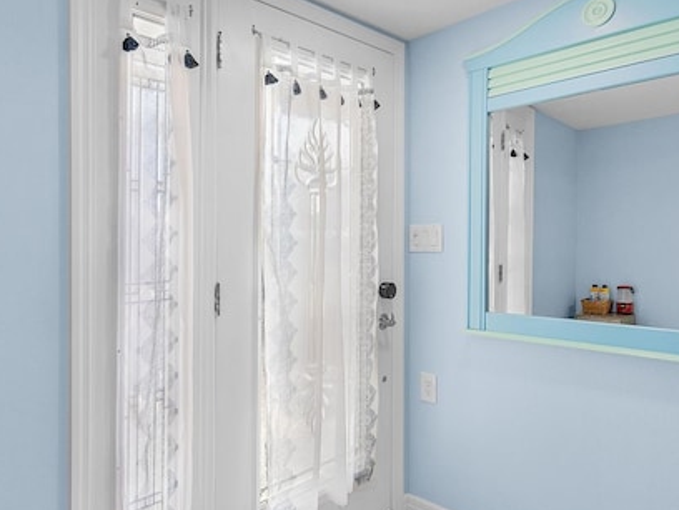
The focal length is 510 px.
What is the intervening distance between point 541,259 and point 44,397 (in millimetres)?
1813

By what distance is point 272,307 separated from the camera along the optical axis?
188 cm

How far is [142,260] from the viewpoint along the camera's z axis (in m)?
1.51

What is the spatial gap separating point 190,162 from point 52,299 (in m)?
0.57

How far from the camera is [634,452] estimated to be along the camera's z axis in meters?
1.82

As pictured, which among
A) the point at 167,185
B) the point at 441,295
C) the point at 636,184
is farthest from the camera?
the point at 441,295

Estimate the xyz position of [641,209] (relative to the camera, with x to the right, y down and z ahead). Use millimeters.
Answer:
(1076, -163, 1848)

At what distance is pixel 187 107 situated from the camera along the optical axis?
160 centimetres

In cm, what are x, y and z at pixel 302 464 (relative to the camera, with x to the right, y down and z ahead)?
(-15, 81, 197)

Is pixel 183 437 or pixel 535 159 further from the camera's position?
pixel 535 159

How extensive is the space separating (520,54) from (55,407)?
81.7 inches

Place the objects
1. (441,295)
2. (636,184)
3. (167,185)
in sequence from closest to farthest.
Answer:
(167,185) → (636,184) → (441,295)

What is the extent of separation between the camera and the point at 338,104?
2093mm

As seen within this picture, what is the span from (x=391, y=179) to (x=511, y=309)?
80 centimetres

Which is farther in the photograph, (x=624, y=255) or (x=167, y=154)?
(x=624, y=255)

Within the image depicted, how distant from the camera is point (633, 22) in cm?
180

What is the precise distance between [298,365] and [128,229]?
83cm

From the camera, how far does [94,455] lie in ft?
4.68

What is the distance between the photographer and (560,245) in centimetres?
203

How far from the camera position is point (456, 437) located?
2.32 m

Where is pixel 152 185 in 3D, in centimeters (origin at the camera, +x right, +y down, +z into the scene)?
(-57, -21, 153)

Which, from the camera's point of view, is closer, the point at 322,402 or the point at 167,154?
the point at 167,154

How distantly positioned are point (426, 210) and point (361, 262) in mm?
452
